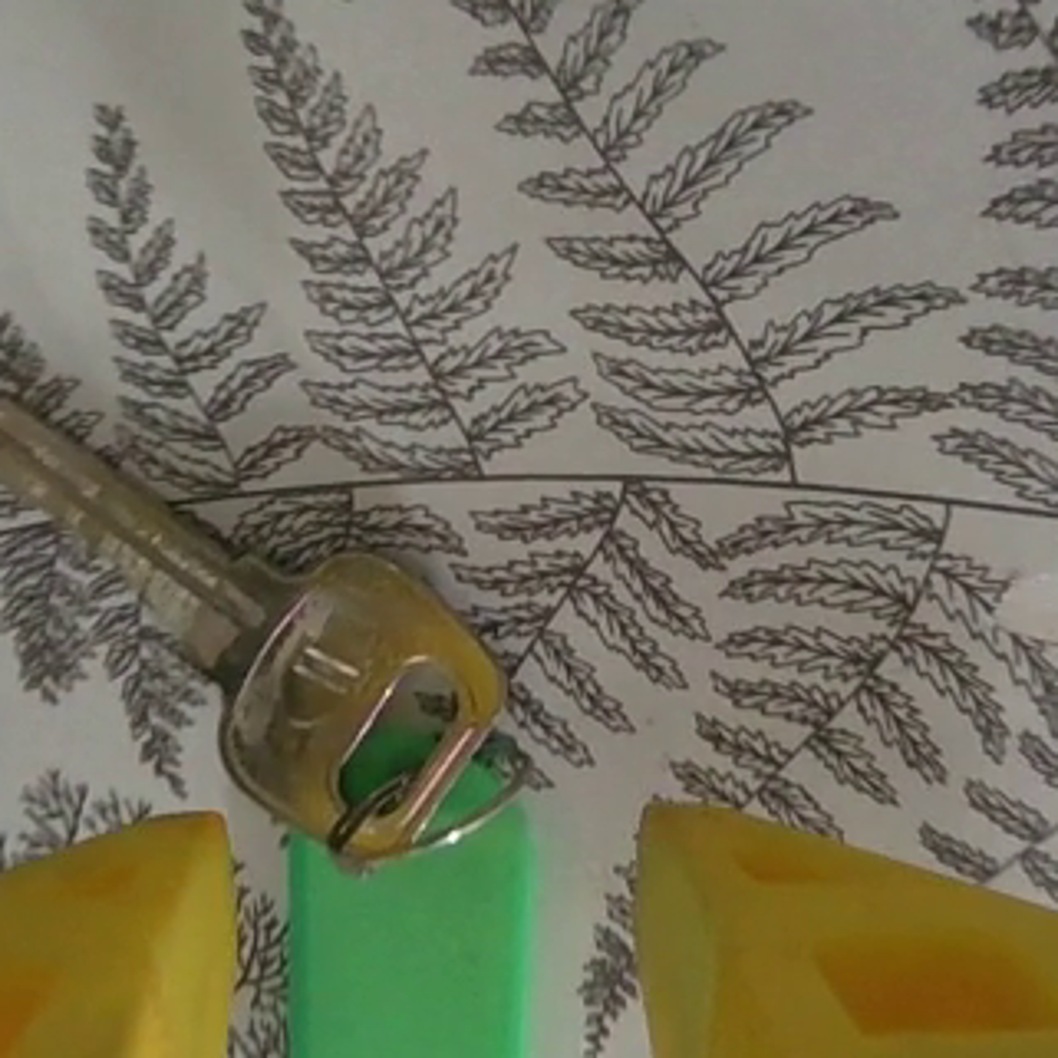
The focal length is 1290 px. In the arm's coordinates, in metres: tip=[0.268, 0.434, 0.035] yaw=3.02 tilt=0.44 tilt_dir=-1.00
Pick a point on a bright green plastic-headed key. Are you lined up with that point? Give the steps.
Bright green plastic-headed key: at (407, 954)
Where the gripper would land: (488, 788)
Offset right in the picture ~ -0.008 m
Offset up in the picture ~ -0.017 m
Picture right, in the arm's axes = (cos(yaw), sin(yaw)) = (cos(3.02), sin(3.02)) = (-0.993, 0.121)
Picture up, in the arm's axes = (-sin(yaw), cos(yaw)) = (-0.121, -0.993)
Move = offset right * picture right + offset up * picture up = -0.008 * (-0.993, 0.121) + (-0.017) * (-0.121, -0.993) = (0.010, 0.016) m
Target = tip + move = (0.268, 0.434) + (0.010, 0.016) = (0.278, 0.450) m
Distance to move = sqrt(0.010**2 + 0.016**2) = 0.019 m
Lined up (within 0.02 m)? 0.019 < 0.02, so yes
